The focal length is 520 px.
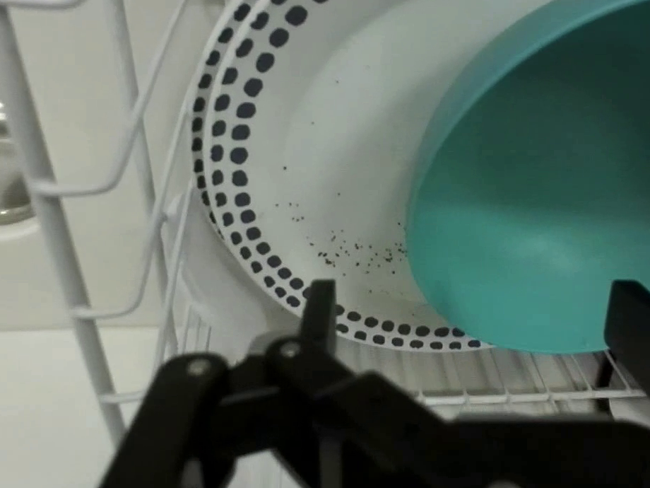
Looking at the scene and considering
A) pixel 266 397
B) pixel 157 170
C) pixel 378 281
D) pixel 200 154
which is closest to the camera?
pixel 266 397

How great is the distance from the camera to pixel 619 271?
0.244 m

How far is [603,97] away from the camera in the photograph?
8.38 inches

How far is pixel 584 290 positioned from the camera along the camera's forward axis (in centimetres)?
24.8

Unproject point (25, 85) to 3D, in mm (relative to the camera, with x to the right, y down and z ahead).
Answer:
(-65, -34, 120)

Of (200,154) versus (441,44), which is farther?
(200,154)

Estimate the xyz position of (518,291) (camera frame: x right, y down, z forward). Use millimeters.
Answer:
(97, 24, 252)

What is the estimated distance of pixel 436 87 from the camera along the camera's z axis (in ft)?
0.749

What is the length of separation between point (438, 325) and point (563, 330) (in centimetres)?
9.9

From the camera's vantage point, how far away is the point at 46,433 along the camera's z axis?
367 mm

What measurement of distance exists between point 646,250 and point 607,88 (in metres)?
0.082

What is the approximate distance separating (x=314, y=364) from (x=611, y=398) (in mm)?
386

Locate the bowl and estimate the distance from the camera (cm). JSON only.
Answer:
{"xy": [595, 198], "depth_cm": 24.2}

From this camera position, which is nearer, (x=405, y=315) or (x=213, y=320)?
(x=213, y=320)

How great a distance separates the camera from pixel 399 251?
29.5 cm

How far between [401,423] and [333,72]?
0.172m

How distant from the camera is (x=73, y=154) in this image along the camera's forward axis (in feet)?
1.111

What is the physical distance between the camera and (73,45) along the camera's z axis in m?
0.295
